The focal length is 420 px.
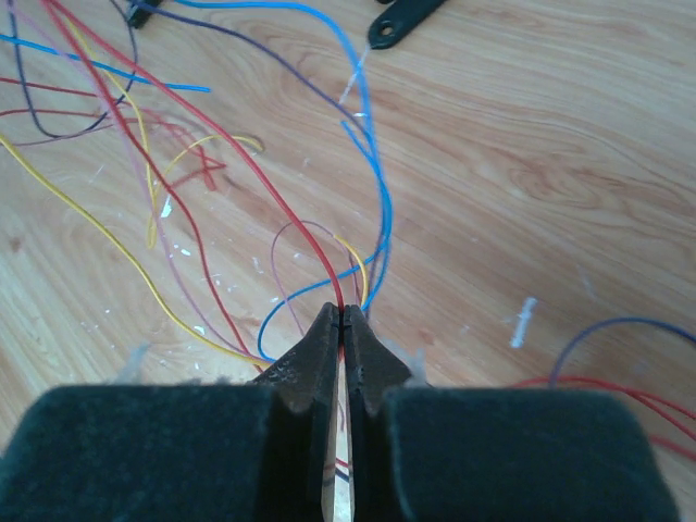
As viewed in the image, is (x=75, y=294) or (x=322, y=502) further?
(x=75, y=294)

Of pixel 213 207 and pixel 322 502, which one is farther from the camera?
pixel 213 207

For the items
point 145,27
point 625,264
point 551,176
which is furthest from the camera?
point 145,27

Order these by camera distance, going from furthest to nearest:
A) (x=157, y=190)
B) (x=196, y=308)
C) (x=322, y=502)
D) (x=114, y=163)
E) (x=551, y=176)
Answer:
1. (x=114, y=163)
2. (x=157, y=190)
3. (x=196, y=308)
4. (x=551, y=176)
5. (x=322, y=502)

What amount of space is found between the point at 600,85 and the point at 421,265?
0.432ft

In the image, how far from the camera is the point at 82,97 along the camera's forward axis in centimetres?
39.0

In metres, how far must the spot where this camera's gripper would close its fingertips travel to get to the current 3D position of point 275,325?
0.114

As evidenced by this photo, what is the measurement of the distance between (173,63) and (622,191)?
1.121 ft

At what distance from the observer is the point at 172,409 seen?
0.106 ft

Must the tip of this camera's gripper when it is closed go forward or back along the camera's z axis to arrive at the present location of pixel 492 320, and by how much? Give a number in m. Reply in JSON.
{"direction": "forward", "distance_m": 0.061}

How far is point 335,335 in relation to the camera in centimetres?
11.3

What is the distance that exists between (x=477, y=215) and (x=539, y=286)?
4.8cm

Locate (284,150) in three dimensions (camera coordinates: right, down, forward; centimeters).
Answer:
(-4.1, -7.3, 28.5)

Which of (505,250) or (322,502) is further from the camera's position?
(505,250)

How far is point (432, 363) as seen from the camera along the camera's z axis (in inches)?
8.51

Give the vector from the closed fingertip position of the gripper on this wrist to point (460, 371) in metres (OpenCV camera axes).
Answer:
(0.064, 0.037, 0.061)

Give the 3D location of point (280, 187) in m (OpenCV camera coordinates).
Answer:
(-0.043, -0.047, 0.279)

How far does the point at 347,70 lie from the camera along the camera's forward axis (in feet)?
0.923

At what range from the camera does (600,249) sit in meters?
0.200

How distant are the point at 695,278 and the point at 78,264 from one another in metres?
0.398

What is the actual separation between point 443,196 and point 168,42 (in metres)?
0.286

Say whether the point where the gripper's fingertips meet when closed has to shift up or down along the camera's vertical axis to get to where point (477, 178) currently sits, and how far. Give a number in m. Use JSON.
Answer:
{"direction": "up", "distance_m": 0.063}

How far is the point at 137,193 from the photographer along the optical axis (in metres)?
0.330

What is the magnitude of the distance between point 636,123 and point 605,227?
0.056 meters

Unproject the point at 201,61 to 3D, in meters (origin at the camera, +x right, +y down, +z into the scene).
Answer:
(-0.115, -0.159, 0.338)

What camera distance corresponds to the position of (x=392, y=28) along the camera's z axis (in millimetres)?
269

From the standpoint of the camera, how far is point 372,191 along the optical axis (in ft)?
0.829
